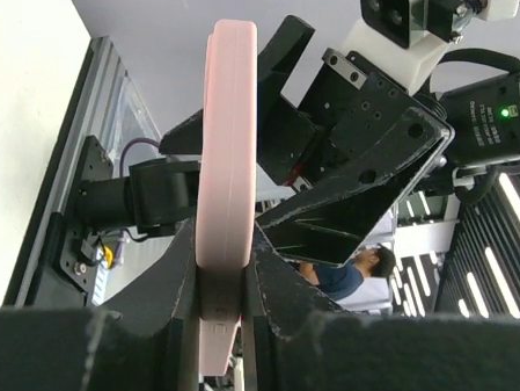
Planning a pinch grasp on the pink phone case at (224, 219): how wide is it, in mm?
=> approximately 12 millimeters
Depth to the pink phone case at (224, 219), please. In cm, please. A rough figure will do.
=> approximately 10 centimeters
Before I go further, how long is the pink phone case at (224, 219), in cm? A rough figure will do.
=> approximately 10 centimeters
